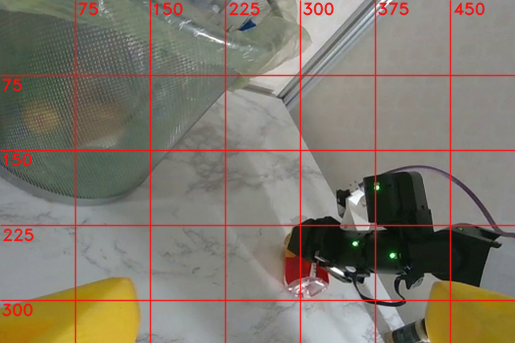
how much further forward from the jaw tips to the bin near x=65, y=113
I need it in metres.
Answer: ~0.253 m.
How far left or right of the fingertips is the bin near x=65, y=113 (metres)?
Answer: 0.196 m left.
